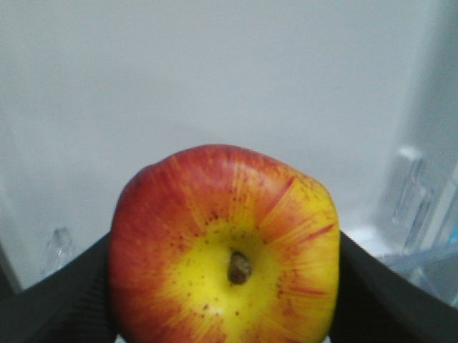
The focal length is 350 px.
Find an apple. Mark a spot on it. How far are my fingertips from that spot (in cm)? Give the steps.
Where the fingertips would meet: pixel (229, 247), depth ≈ 12.0 cm
Apple: pixel (223, 250), depth ≈ 9.3 cm
Ahead = object depth − fingertip depth = 9.3 − 12.0 = -2.7 cm
Right of the fingertips ≈ -0.1 cm
Down from the fingertips ≈ -0.6 cm
Total distance = √(ahead² + right² + down²) = √((-2.7)² + (-0.1)² + (-0.6)²) = 2.8 cm
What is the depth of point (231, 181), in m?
0.09
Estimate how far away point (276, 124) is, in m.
0.25
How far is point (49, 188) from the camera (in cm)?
21.1
